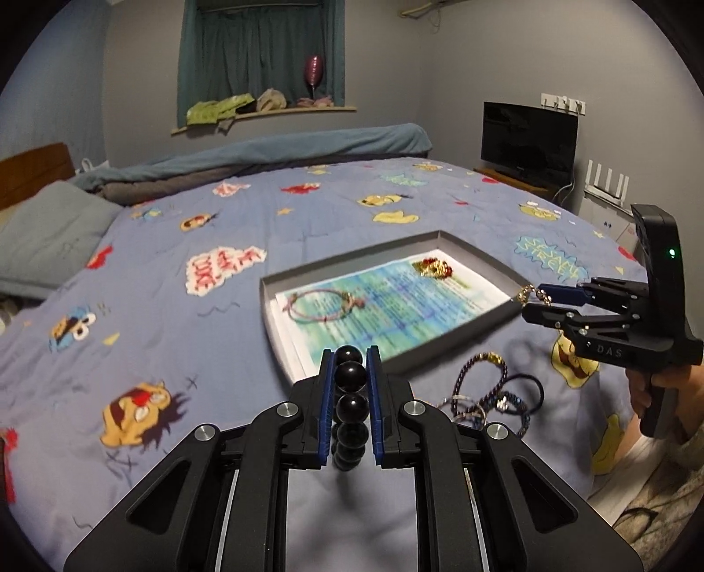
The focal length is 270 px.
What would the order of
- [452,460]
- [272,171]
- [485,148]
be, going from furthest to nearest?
[485,148] → [272,171] → [452,460]

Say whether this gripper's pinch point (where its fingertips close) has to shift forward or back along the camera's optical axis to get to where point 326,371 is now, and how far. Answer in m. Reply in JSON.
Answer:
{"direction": "back", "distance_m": 0.029}

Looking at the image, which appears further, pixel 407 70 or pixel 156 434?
pixel 407 70

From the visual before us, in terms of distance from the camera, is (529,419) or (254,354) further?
(254,354)

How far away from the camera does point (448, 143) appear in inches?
79.34

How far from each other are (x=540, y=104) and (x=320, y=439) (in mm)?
2028

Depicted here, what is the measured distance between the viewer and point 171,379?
23.9 centimetres

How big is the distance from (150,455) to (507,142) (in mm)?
2012

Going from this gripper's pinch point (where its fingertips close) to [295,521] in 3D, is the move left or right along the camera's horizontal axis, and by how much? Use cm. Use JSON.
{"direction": "left", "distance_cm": 4.0}

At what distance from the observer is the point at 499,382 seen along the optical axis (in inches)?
8.77

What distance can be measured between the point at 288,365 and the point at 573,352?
1.058 ft

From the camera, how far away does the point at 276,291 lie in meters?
0.354

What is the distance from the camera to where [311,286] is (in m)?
0.371

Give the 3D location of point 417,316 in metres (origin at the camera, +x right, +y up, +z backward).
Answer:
(0.076, -0.029, -0.309)

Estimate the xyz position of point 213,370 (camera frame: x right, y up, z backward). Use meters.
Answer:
(-0.148, -0.084, -0.254)

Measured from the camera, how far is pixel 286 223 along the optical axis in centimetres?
57.5

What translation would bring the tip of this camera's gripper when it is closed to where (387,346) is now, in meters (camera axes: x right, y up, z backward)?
(0.037, -0.021, -0.143)

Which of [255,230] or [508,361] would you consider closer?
[508,361]

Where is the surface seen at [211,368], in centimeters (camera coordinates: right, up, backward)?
(-15.1, -8.3, -25.5)

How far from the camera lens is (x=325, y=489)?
6.34 inches

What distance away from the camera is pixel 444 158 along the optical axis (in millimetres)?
2117

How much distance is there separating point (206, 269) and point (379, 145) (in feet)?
3.637

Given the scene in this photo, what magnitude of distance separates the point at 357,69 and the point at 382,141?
1437 mm

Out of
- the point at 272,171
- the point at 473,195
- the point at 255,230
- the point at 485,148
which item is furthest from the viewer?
the point at 485,148

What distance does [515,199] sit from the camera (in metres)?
0.718

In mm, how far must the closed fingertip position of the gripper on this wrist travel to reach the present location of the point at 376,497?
122

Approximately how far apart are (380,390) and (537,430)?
0.689ft
